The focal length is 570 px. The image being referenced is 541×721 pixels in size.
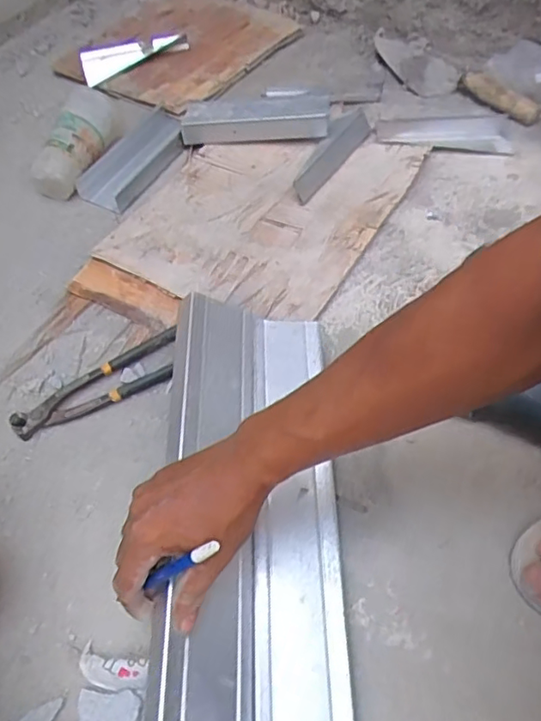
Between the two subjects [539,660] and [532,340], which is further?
[539,660]

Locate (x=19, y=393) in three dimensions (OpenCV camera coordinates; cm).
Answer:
(-28.7, 3.8, 65.1)

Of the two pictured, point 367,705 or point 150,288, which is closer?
point 367,705

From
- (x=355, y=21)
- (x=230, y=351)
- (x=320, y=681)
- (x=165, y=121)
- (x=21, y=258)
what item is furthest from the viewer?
(x=355, y=21)

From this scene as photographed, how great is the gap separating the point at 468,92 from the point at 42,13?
83.3cm

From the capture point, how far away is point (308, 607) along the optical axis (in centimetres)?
46.9

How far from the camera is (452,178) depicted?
0.80 m

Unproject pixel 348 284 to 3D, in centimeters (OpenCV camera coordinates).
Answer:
(9.6, -9.4, 70.3)

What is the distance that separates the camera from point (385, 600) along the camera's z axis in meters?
0.50

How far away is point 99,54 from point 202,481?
33.48 inches

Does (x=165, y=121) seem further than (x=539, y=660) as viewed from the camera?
Yes

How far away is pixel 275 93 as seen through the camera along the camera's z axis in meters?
0.90

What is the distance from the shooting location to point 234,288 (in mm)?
695

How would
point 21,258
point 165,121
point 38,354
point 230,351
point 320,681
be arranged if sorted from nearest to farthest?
point 320,681, point 230,351, point 38,354, point 21,258, point 165,121

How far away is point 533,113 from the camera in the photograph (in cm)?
84.6

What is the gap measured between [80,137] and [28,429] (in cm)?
44.6

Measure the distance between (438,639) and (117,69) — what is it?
0.97 metres

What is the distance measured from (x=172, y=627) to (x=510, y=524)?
31.9 centimetres

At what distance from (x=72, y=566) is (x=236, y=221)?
0.47 meters

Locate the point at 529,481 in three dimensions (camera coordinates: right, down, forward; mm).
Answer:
(248, 116, 544)

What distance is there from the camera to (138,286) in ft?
2.35

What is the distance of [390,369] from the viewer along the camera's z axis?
13.44 inches

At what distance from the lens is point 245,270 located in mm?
715
